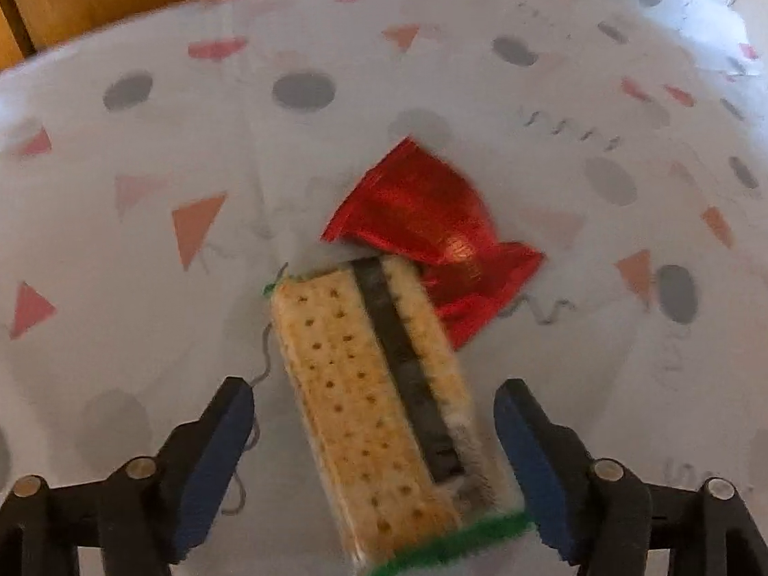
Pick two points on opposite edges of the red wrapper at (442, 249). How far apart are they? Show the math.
True span: about 6.9 cm
Endpoints: (360, 181), (508, 303)
Span in the image = sqrt((508 - 360)^2 + (303 - 181)^2) = 192 px
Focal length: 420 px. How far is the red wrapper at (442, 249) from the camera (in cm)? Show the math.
Depth = focal length * true span / span in the image = 420 * 6.9 / 192 = 15.1 cm
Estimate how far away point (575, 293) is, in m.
0.15
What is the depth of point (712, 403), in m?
0.13
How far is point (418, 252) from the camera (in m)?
0.13
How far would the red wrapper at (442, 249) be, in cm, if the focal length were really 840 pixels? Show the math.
Depth = focal length * true span / span in the image = 840 * 6.9 / 192 = 30.2 cm
